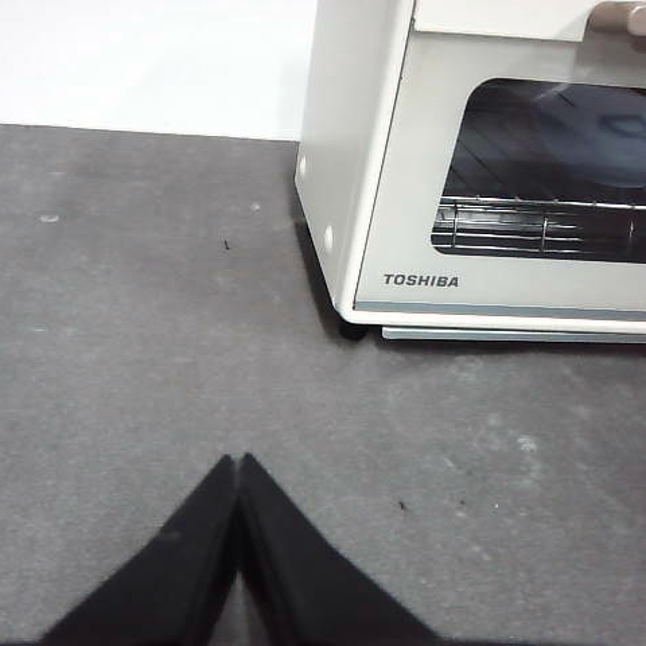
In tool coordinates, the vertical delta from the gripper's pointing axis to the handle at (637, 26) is 9.6 centimetres up.
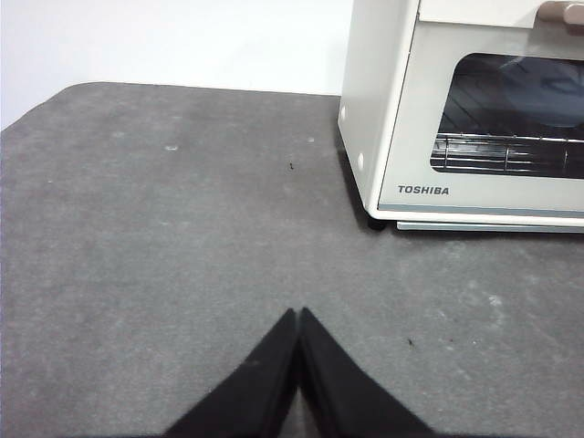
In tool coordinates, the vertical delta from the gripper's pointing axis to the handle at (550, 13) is 10.0 centimetres up.
